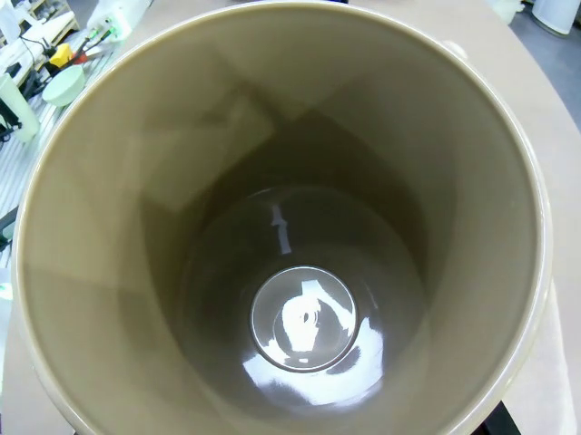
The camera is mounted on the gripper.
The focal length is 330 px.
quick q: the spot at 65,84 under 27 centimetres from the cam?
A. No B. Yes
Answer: A
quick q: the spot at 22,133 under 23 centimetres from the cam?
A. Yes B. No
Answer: B
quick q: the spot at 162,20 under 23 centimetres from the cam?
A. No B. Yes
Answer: A
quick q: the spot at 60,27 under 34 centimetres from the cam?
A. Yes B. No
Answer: B
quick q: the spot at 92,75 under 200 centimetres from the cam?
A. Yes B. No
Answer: A
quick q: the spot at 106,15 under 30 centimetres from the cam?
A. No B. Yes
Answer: A
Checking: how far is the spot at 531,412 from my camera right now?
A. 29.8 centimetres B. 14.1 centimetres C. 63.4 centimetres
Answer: B
